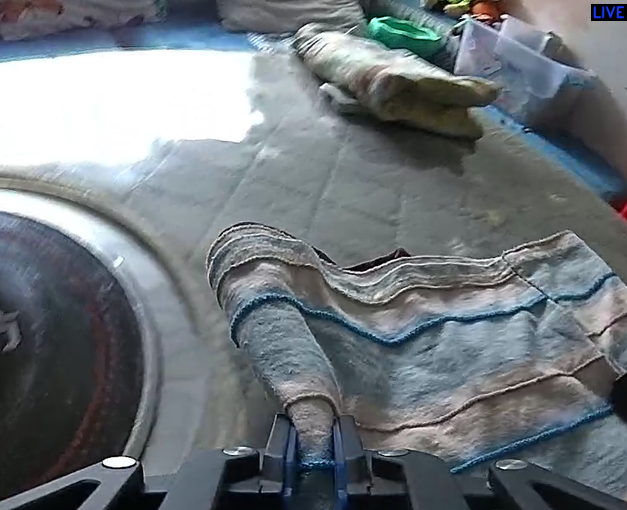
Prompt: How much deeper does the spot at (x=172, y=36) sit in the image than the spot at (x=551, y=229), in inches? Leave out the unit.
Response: 46.2

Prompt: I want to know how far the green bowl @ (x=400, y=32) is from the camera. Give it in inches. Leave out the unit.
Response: 72.5

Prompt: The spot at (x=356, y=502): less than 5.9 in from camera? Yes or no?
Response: yes

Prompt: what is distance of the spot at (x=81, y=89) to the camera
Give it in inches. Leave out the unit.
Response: 16.8

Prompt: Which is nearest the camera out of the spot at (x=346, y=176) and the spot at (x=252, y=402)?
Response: spot at (x=252, y=402)

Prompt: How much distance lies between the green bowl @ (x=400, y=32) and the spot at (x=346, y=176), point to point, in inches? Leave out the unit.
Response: 64.4

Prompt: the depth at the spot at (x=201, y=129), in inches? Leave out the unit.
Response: 16.3

